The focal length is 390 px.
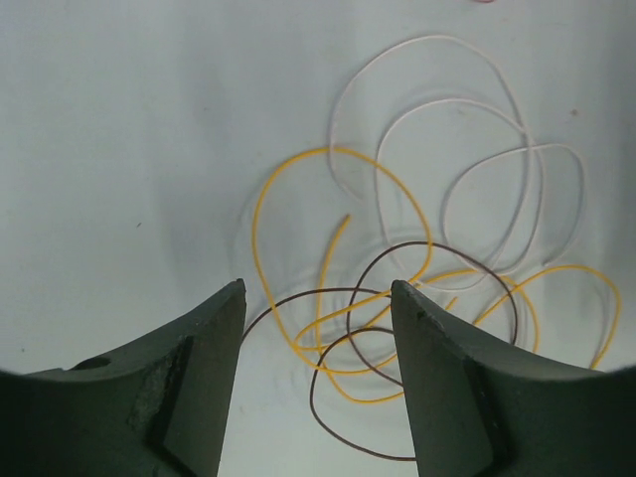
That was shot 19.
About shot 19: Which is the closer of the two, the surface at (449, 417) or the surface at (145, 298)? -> The surface at (449, 417).
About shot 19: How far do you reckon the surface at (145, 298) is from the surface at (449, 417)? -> 7.4 inches.
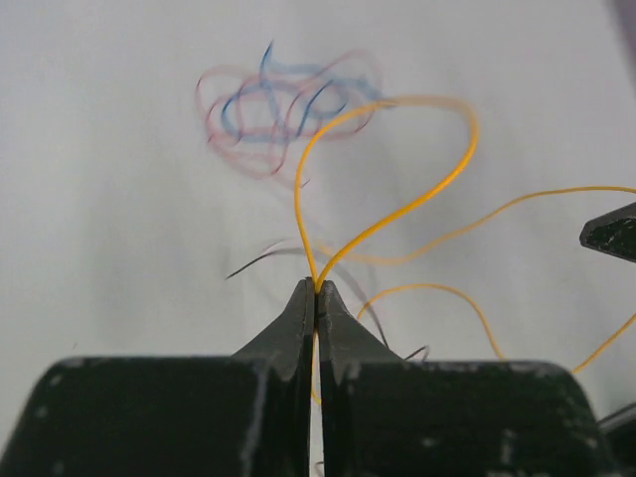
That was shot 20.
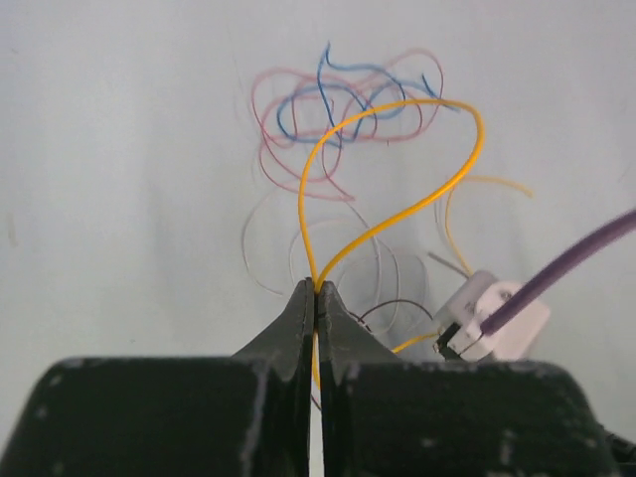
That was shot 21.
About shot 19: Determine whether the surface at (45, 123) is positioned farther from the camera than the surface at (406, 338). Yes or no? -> Yes.
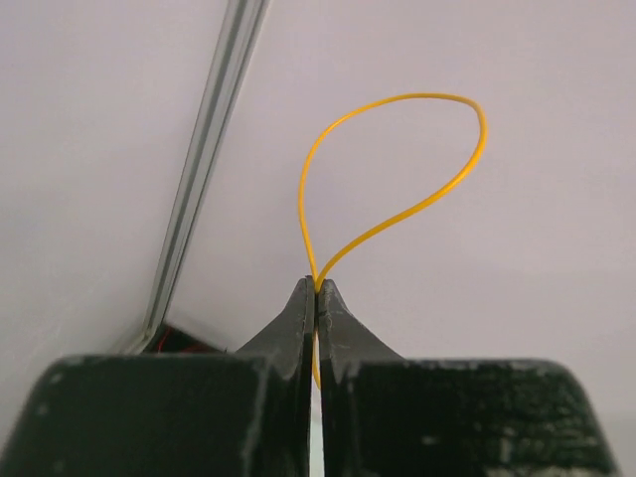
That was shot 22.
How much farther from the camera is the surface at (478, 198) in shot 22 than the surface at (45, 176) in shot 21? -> 6.7 inches.
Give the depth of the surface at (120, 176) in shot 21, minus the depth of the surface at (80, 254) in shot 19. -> 4.1 inches.
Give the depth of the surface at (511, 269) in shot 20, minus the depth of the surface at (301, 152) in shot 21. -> 3.4 inches.
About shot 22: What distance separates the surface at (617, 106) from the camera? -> 15.6 inches.
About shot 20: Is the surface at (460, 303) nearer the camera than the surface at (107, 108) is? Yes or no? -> No.
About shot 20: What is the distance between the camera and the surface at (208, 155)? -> 13.7 inches.
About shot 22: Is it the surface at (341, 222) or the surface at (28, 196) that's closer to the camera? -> The surface at (28, 196).
